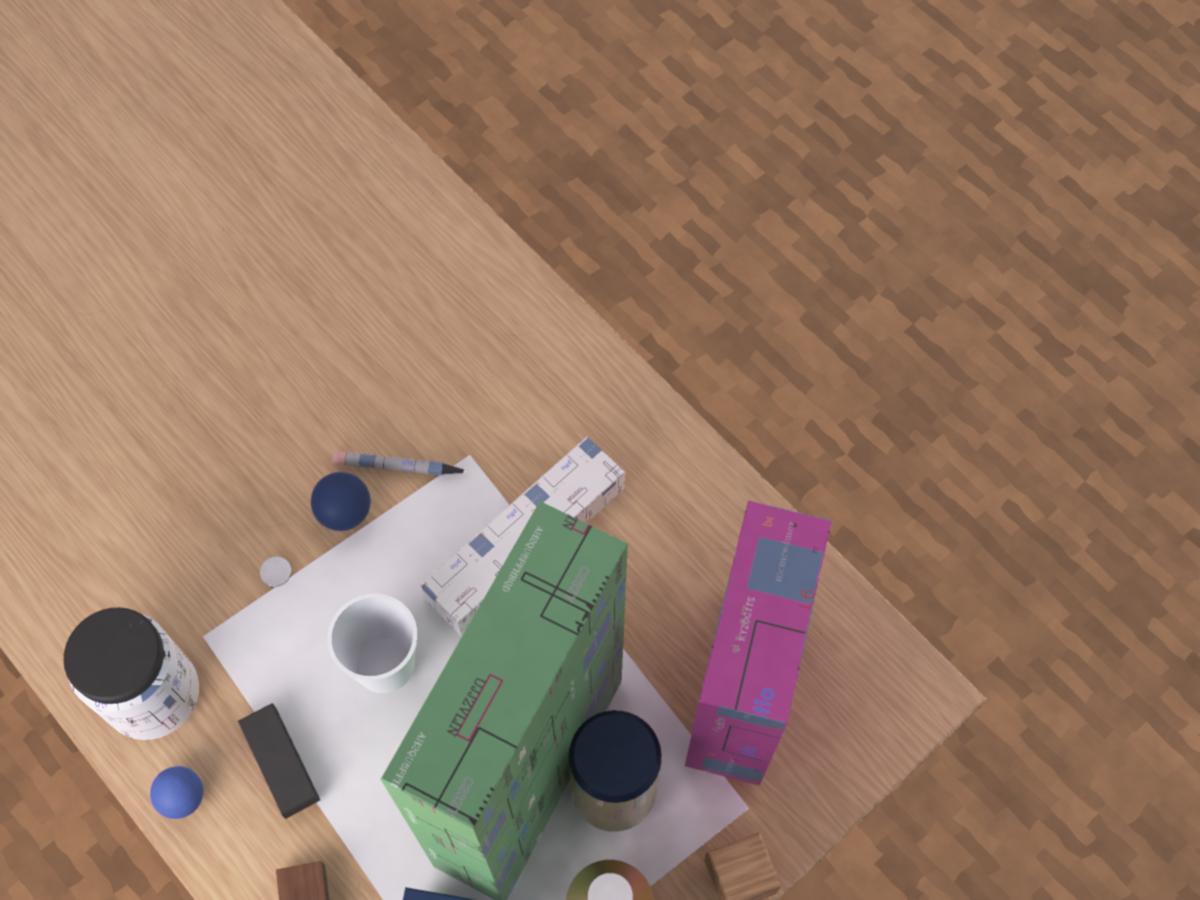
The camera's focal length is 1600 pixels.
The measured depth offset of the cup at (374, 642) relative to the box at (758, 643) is 203 mm.
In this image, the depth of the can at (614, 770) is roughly 1126 mm.
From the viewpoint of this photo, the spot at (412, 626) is 1215 mm away.
